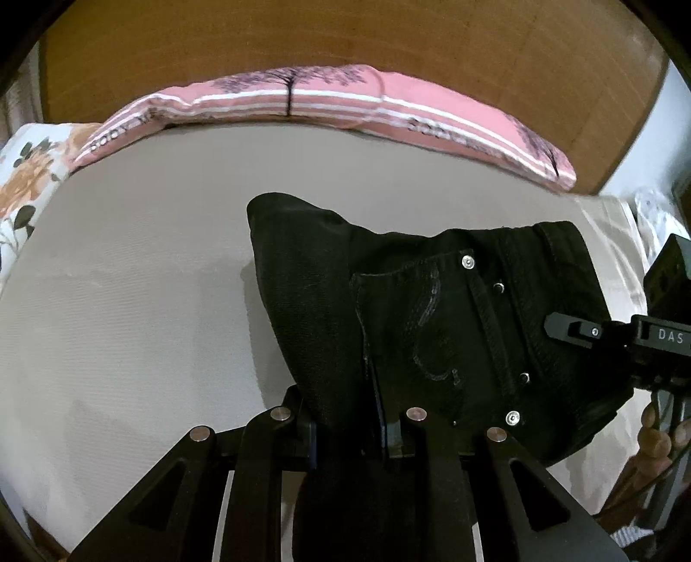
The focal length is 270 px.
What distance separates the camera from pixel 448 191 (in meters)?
0.34

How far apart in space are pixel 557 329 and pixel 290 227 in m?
0.18

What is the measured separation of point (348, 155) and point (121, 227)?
1.016 feet

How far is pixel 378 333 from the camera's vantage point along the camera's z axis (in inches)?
5.33

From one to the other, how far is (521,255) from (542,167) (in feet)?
1.58

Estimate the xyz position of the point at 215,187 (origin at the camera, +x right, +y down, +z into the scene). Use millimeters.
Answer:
(-151, -121, 265)

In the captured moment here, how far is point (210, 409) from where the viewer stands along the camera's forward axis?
154mm

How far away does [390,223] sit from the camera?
0.28m

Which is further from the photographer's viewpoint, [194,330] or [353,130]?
[353,130]

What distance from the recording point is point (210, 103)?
0.30 metres

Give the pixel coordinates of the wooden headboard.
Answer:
[346,39]

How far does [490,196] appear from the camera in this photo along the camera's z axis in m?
0.37

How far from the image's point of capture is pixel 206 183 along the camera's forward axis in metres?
0.27

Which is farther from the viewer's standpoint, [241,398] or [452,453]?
[241,398]

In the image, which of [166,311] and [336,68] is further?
[336,68]

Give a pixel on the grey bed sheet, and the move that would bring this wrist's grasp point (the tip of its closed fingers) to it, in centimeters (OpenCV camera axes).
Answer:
(129,302), offset (-19.0, -2.6, 4.6)

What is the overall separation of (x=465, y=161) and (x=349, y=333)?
0.45 m

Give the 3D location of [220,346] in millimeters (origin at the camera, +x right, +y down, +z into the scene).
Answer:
(-92, 40, 179)

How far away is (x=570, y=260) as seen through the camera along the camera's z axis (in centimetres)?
14.3
